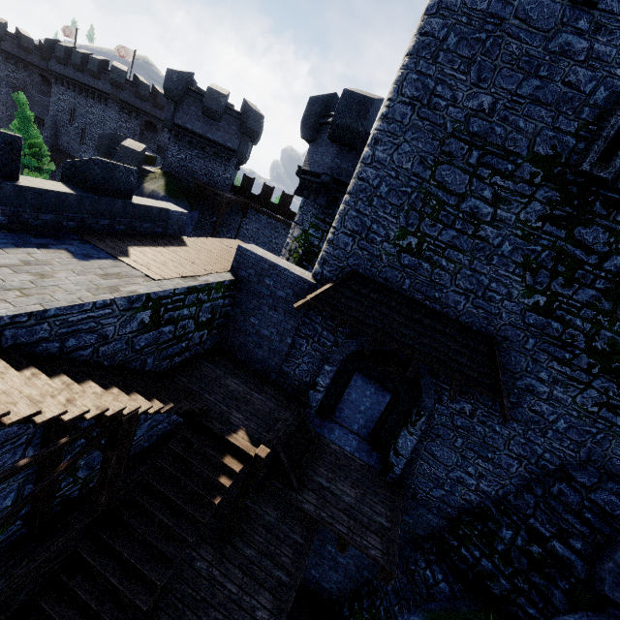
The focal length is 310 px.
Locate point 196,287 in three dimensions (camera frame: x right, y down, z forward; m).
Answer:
(-3.13, -0.63, 8.52)

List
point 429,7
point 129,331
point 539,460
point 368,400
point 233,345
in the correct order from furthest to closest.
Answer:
1. point 368,400
2. point 233,345
3. point 539,460
4. point 429,7
5. point 129,331

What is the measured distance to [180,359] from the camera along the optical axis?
31.5 feet

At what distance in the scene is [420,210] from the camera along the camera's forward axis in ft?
27.7

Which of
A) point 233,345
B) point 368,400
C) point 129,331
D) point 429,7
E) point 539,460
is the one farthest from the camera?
point 368,400

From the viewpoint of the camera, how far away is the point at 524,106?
7312 millimetres

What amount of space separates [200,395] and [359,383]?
856 cm

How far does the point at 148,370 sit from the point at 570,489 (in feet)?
38.3

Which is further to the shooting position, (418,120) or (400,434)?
(400,434)

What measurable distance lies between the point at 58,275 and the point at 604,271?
39.7ft

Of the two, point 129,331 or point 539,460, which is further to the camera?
point 539,460

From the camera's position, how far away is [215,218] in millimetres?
26000

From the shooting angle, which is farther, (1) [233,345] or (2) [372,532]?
(1) [233,345]

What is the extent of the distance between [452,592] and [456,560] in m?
0.78

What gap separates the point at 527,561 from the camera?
836 cm

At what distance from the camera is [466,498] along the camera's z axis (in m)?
9.50

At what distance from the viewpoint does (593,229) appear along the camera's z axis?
7.31 metres

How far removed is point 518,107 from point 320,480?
10.9 metres

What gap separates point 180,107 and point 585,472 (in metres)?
28.8

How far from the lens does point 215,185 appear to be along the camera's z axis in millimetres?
25031

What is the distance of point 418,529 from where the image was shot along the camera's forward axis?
10.1 meters

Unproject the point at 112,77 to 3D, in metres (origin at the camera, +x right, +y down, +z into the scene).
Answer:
(-20.49, -24.11, 32.22)

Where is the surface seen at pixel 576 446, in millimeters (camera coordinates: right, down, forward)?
(7103, 3622, 8250)
